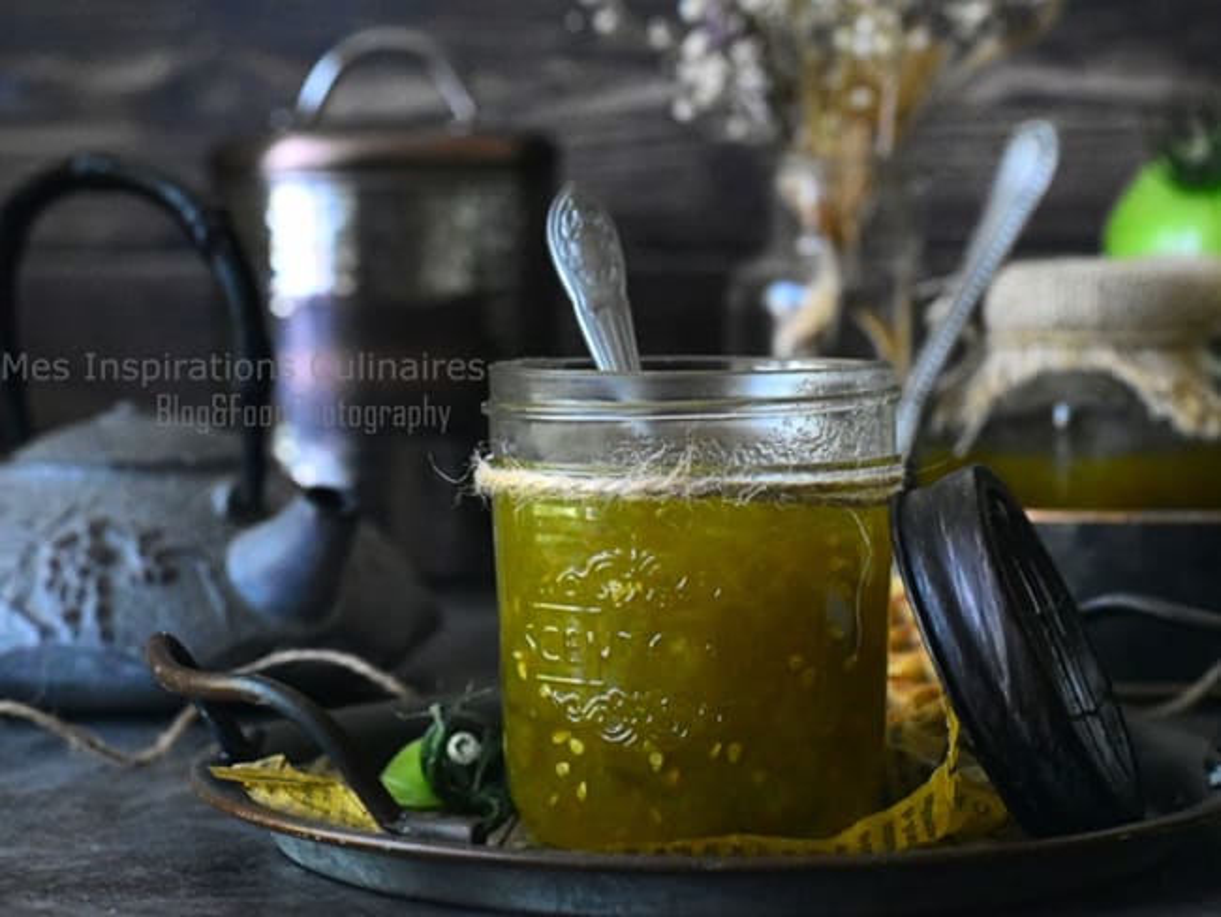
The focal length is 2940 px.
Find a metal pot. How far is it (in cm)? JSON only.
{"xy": [393, 292], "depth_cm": 98.4}
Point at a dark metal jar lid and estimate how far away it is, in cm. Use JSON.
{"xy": [1013, 658], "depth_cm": 55.6}
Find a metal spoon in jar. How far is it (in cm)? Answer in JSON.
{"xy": [981, 260], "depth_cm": 81.0}
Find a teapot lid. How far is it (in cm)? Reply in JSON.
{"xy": [134, 444], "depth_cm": 79.5}
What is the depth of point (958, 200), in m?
1.113
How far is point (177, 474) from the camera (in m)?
0.792
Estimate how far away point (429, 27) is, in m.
1.107
